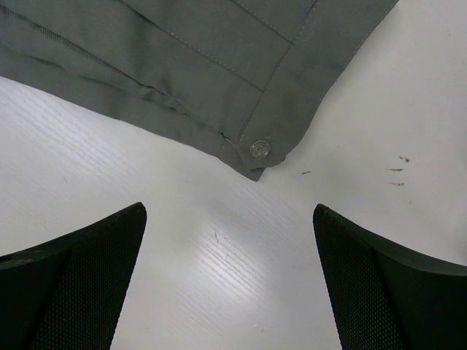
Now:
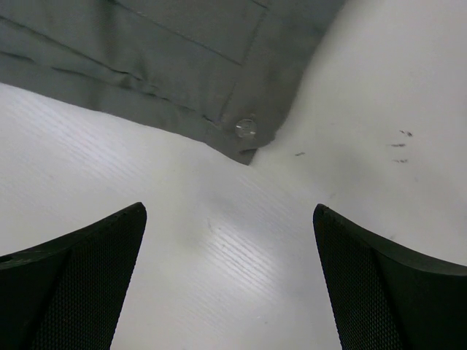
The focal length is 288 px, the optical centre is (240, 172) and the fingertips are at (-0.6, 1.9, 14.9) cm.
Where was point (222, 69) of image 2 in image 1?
[244, 93]
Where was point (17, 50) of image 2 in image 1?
[48, 57]
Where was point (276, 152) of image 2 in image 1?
[284, 171]
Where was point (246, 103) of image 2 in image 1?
[264, 126]
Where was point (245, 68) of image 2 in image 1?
[266, 95]
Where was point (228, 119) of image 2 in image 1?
[246, 139]
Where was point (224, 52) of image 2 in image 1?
[248, 78]
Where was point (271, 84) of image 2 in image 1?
[289, 111]
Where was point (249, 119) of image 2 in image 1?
[265, 140]
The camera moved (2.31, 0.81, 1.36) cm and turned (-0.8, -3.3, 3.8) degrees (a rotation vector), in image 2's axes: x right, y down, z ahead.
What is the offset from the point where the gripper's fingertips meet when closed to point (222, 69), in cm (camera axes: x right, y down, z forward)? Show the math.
In image 1: (244, 93)
Lens distortion: small
Without the rotation = (244, 93) rotated by (0.8, 3.3, -3.8) degrees = (255, 88)
Disparity in x = 255 - 222 = 33 px
Pixels from centre = 255 - 240 = 15 px
Depth = (focal length · move right - pixels from centre · move ahead) / disparity = (288 · 2.31 - 15 · 1.36) / 33 = (665.28 - 20.4) / 33 = 644.88 / 33 = 19.5 cm
Right of the camera = (x - centre x) · depth / focal length = (222 - 240) · 19.5 / 288 = -1.2 cm
Down from the camera = (y - centre y) · depth / focal length = (69 - 172) · 19.5 / 288 = -7.0 cm
From the fingertips = (right, down, depth) - fingertips = (-1.2, -7.0, 19.5) - (-0.6, 1.9, 14.9) = (-0.6, -8.9, 4.6) cm
Between the fingers? no
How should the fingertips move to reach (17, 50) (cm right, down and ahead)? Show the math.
In image 1: (48, 57)
Lens distortion: small
Without the rotation = (48, 57) rotated by (0.8, 3.3, -3.8) degrees = (63, 69)
Disparity in x = 63 - 17 = 46 px
Pixels from centre = 63 - 240 = -177 px
Depth = (focal length · move right - pixels from centre · move ahead) / disparity = (288 · 2.31 - (-177) · 1.36) / 46 = (665.28 - (-240.72)) / 46 = 906 / 46 = 19.7 cm
Right of the camera ≈ -15.5 cm
Down from the camera ≈ -8.5 cm
From the fingertips = (right, down, depth) - fingertips = (-15.5, -8.5, 19.7) - (-0.6, 1.9, 14.9) = (-14.9, -10.4, 4.8) cm
Between the fingers? no
